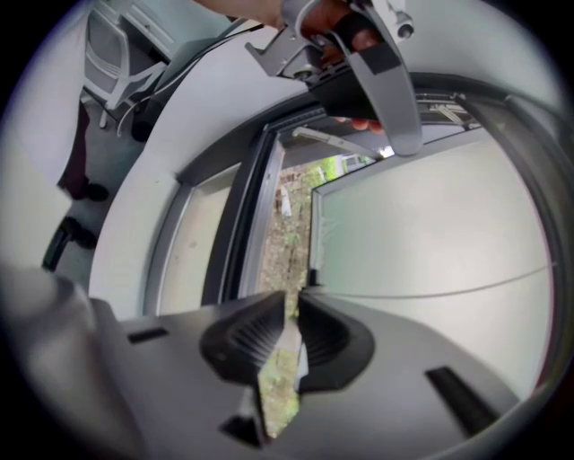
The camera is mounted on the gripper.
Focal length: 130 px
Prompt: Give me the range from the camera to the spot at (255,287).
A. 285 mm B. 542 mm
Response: A. 285 mm

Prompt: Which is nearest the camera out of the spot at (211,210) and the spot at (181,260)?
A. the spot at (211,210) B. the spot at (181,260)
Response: B. the spot at (181,260)

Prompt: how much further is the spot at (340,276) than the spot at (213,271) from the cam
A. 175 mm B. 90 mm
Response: A. 175 mm

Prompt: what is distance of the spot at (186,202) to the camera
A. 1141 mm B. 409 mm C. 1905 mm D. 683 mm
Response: D. 683 mm

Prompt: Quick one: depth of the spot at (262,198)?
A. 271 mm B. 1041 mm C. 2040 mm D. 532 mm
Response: A. 271 mm

